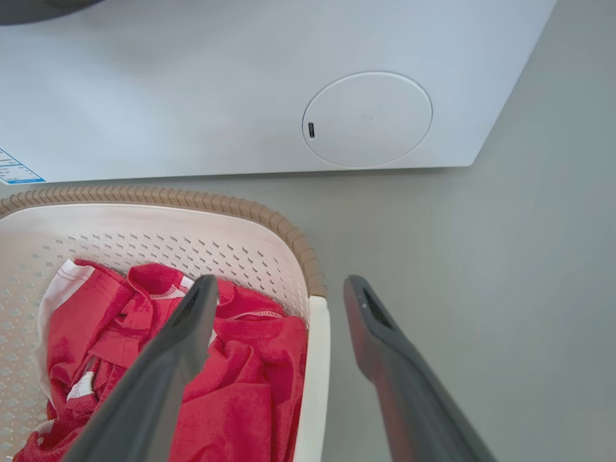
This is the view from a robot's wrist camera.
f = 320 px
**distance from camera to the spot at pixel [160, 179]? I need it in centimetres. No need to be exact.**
It's 32 cm away.

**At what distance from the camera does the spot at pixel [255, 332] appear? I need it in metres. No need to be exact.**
Its depth is about 0.22 m.

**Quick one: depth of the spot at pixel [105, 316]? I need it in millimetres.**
It's 235 mm away.

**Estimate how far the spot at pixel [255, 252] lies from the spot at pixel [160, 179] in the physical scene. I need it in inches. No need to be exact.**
Approximately 7 in.

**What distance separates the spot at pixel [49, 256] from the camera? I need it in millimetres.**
Depth: 241 mm.

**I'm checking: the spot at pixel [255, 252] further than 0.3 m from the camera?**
No.

